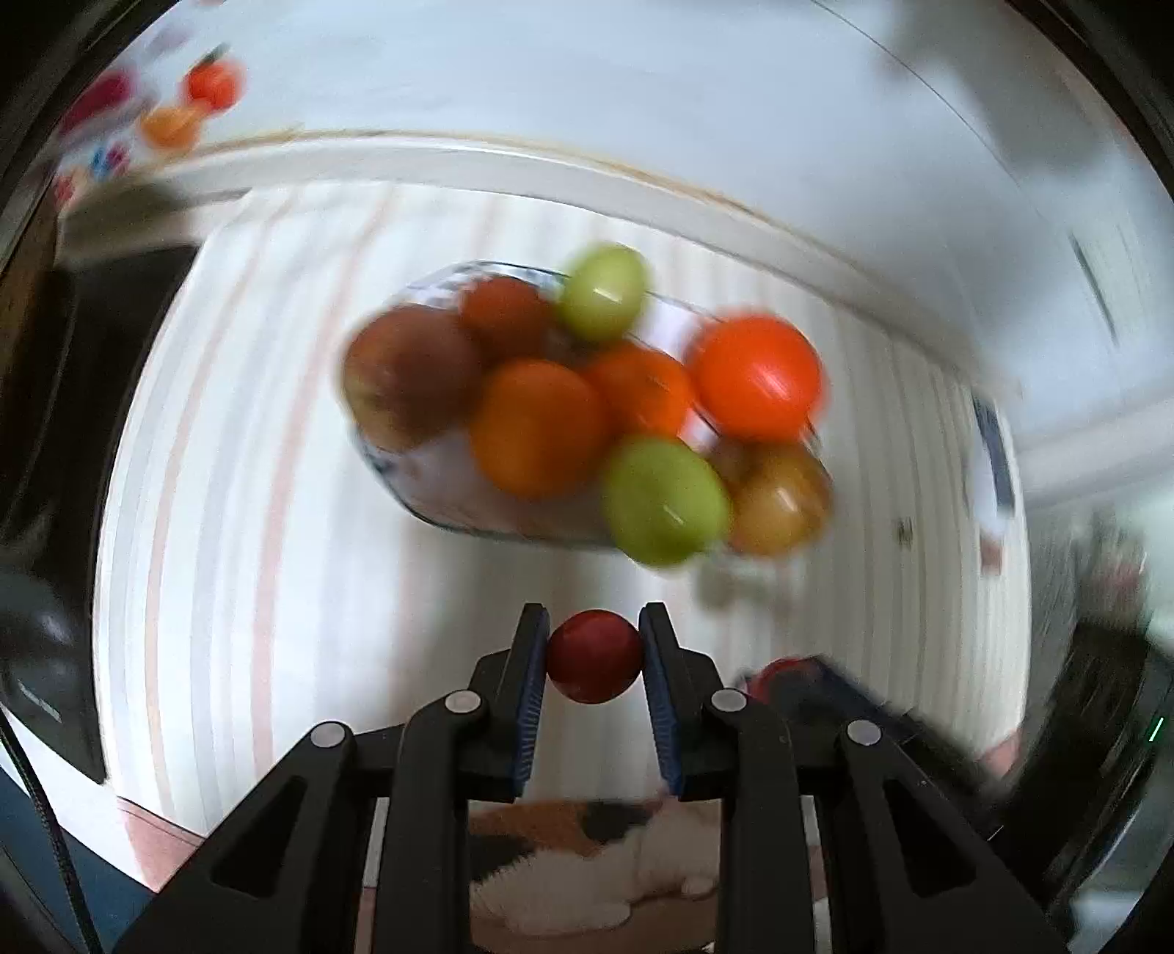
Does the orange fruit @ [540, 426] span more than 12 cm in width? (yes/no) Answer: No.
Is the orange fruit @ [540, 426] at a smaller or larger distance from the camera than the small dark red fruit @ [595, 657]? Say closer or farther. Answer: Farther.
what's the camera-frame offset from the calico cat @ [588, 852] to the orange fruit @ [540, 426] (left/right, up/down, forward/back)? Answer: Left 2.0 cm, up 24.4 cm and back 2.0 cm.
